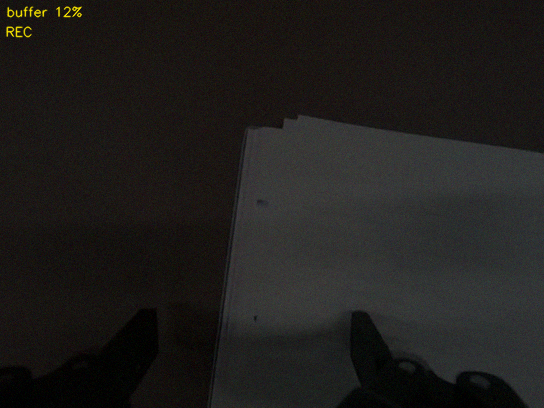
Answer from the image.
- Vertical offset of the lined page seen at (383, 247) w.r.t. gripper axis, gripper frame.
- About 3.5 centimetres up.
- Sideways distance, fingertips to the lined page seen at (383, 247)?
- Best guess: 5.6 centimetres to the right.
